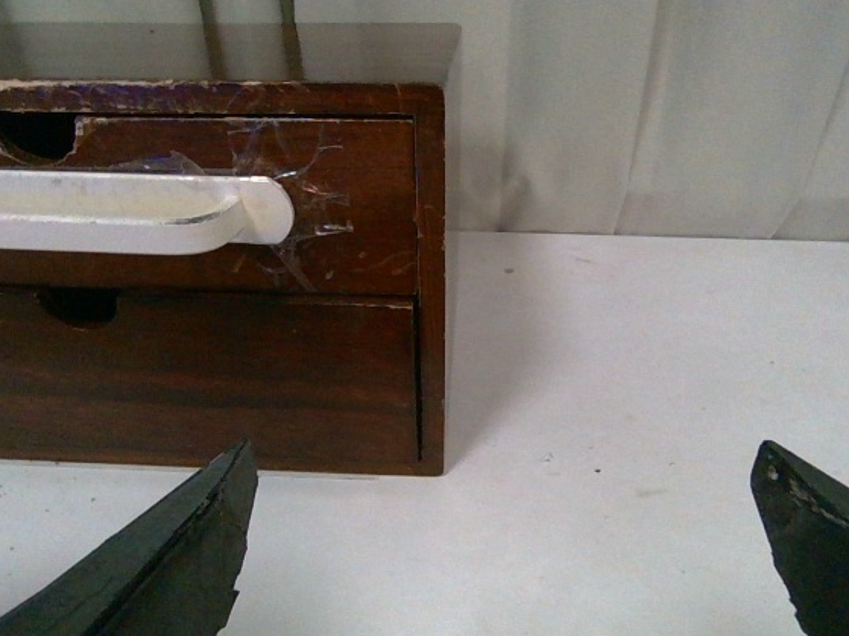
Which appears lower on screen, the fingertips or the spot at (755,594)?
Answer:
The spot at (755,594)
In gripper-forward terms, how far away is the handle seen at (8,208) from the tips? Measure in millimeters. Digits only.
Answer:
158
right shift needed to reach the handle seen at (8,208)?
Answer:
No
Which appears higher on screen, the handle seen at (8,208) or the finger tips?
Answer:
The handle seen at (8,208)
